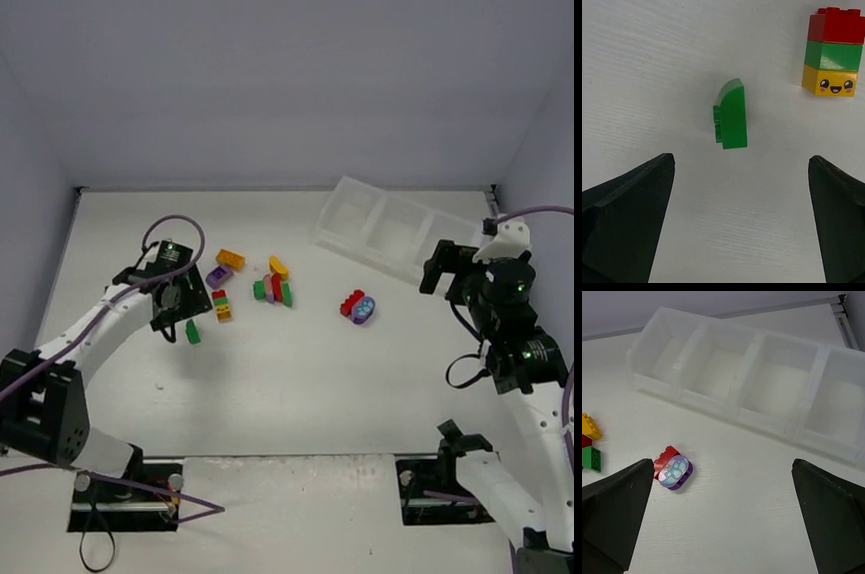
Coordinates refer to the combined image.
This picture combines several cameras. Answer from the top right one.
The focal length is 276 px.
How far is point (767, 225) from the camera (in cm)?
27.8
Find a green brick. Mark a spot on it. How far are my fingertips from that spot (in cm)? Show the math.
Where the fingertips would meet: pixel (739, 160), depth ≈ 14.9 cm
Green brick: pixel (732, 116), depth ≈ 19.7 cm
Ahead = object depth − fingertip depth = 19.7 − 14.9 = 4.8 cm
Right of the fingertips ≈ -0.7 cm
Down from the fingertips ≈ -2.6 cm
Distance = √(ahead² + right² + down²) = √(4.8² + (-0.7)² + (-2.6)²) = 5.5 cm
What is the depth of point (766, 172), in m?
0.255
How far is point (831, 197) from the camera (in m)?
0.106
